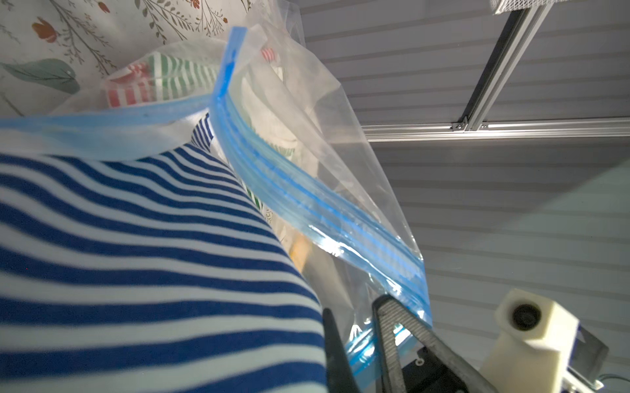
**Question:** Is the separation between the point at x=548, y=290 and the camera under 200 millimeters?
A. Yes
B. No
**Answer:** B

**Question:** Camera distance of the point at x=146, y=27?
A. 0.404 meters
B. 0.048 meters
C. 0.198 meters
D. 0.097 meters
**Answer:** C

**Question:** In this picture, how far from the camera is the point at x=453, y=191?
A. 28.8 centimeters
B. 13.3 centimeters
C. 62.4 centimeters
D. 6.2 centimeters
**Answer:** C

